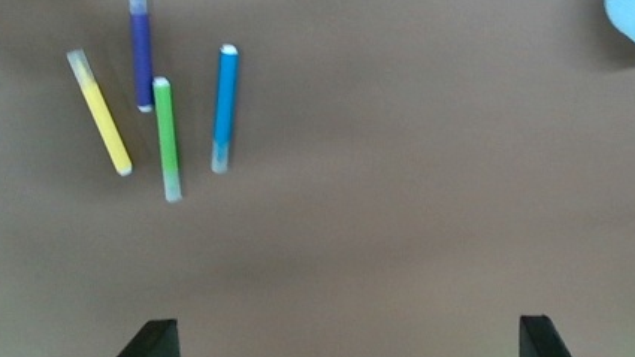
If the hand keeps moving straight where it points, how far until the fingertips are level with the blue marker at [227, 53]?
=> The blue marker at [227, 53]: 39.3 cm.
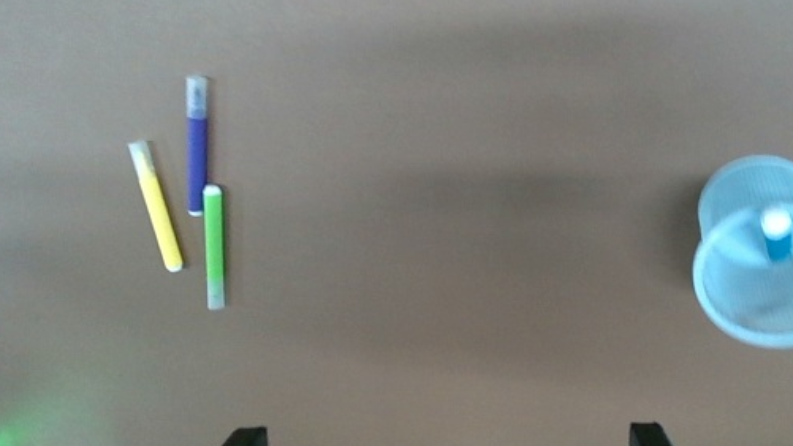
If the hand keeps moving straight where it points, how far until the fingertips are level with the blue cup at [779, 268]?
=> The blue cup at [779, 268]: 25.8 cm.
